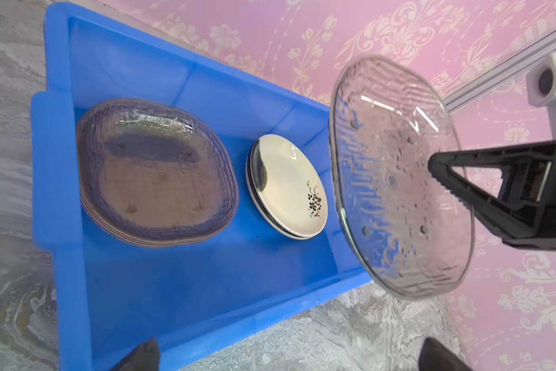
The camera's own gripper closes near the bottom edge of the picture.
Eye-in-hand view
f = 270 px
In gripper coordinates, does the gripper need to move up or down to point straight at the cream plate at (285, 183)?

down

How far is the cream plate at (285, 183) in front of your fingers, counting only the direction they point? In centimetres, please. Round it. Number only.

31

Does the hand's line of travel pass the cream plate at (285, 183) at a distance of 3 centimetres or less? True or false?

False.

